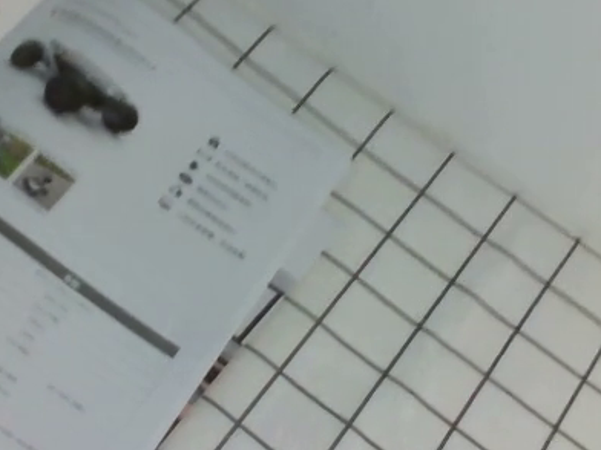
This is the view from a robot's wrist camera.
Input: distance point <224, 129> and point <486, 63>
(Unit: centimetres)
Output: Approx. 15.7 cm.
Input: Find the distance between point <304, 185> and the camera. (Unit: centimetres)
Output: Approx. 56.8 cm.
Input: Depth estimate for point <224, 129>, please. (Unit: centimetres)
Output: Approx. 57.0 cm.
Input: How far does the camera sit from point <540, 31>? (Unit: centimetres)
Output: Approx. 52.1 cm.
